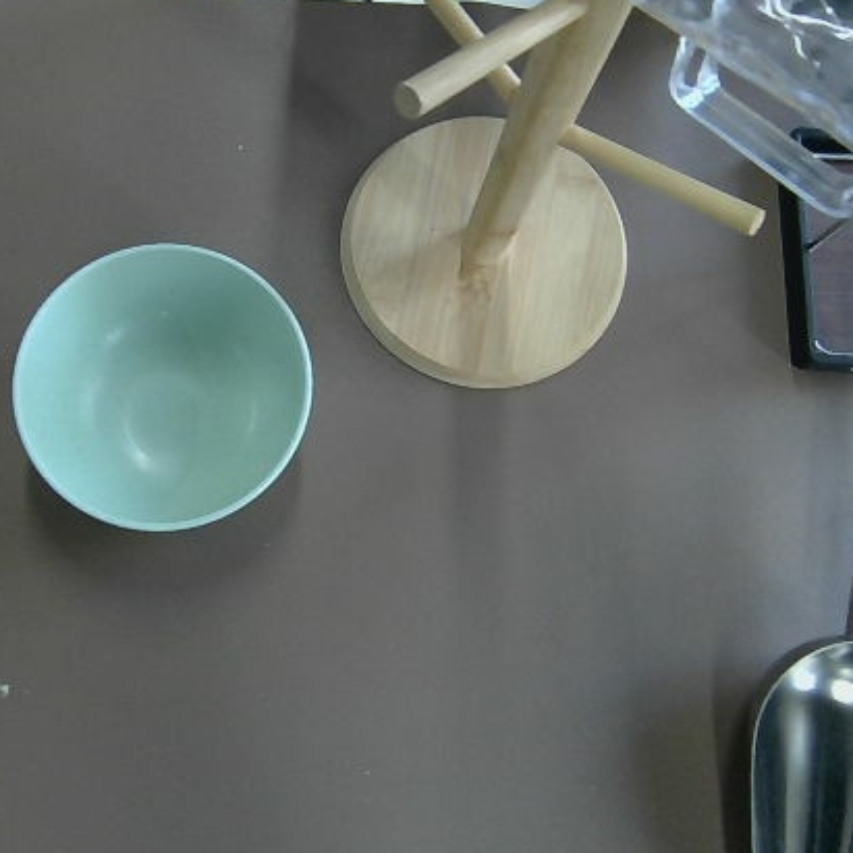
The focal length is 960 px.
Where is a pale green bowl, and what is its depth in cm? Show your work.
Location: (160, 391)
Edge pixels: (58, 491), (266, 283)
Size in pixels = √((266 − 58)² + (491 − 283)²) = 294 px
Physical size ≈ 13.3 cm
Depth = focal length × physical size / size in pixels = 960 × 13.3 / 294 = 43.4 cm
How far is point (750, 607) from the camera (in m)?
0.471
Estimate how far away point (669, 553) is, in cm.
47.7
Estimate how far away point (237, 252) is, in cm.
51.1
